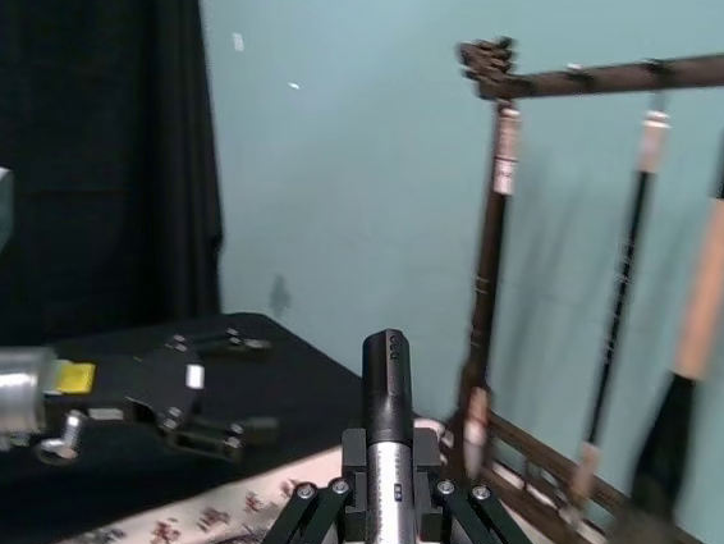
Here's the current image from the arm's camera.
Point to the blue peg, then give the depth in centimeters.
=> This image doesn't seem to have a blue peg in it.
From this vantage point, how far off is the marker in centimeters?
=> The depth at the marker is 16.2 centimetres.
